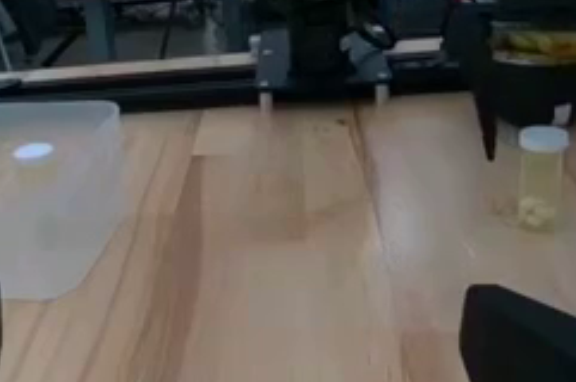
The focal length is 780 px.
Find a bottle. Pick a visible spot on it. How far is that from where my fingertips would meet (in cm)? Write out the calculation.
Where the fingertips would meet: pixel (250, 327), depth ≈ 11.0 cm
Bottle: pixel (541, 139), depth ≈ 45.8 cm
Forward = object depth − fingertip depth = 45.8 − 11.0 = 34.8 cm
Right of the fingertips ≈ 20.5 cm
Down from the fingertips ≈ -5.0 cm
Total distance = √(forward² + right² + down²) = √(34.8² + 20.5² + (-5.0)²) = 40.7 cm
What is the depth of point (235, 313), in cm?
43.6
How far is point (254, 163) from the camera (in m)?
0.623
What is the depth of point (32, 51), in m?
3.370
